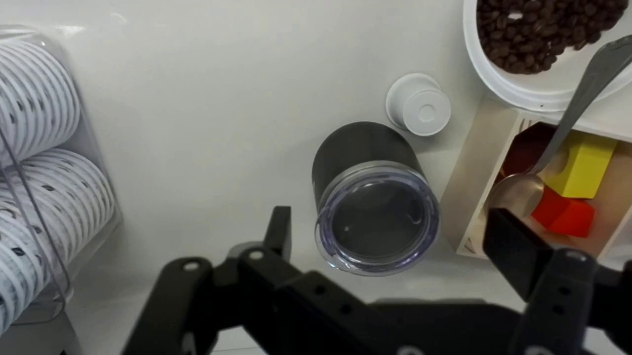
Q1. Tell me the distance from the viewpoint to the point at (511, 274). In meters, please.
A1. 0.138 meters

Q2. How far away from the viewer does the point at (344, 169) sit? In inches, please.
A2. 9.3 inches

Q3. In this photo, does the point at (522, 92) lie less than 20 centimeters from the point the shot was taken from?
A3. No

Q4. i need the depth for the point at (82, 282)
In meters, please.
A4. 0.402 meters

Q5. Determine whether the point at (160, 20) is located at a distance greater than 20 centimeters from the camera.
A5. Yes

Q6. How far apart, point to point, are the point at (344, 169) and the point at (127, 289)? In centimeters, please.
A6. 31.7 centimeters

